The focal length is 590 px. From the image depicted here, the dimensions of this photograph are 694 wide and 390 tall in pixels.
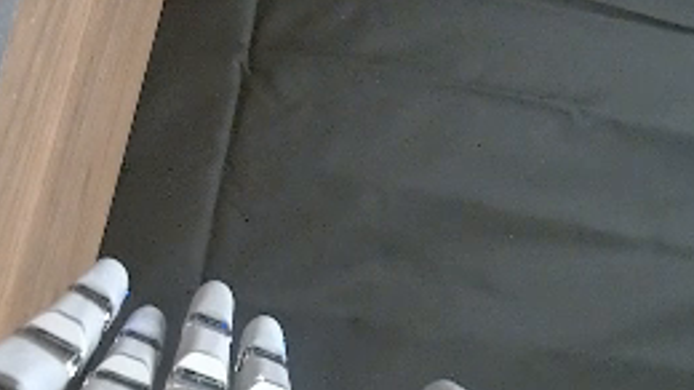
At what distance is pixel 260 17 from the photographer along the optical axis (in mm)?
516

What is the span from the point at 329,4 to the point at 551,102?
200 mm

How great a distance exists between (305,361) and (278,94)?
8.01 inches

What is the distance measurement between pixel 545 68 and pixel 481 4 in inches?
2.86

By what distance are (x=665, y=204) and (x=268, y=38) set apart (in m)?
0.357

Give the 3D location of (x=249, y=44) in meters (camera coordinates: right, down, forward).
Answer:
(-0.084, -0.111, 0.510)

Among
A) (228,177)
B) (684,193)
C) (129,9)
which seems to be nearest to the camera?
(129,9)

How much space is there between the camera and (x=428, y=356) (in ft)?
1.629

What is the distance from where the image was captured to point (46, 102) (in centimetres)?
28.9

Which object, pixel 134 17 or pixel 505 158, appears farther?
pixel 505 158

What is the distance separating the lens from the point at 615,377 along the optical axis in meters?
0.531

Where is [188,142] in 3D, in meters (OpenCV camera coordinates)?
(-0.131, -0.038, 0.483)

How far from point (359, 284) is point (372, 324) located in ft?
0.106

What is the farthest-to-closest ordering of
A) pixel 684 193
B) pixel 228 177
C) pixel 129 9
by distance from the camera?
pixel 684 193
pixel 228 177
pixel 129 9

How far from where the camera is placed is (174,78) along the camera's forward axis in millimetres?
491

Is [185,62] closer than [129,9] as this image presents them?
No

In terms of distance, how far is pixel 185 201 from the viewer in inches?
18.60

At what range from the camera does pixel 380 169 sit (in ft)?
1.688

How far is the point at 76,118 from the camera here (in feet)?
1.118

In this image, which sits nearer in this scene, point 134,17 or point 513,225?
point 134,17

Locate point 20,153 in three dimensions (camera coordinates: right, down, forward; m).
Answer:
(-0.154, -0.019, 0.265)

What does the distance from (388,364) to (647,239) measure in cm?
24.1

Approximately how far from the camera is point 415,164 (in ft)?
1.712
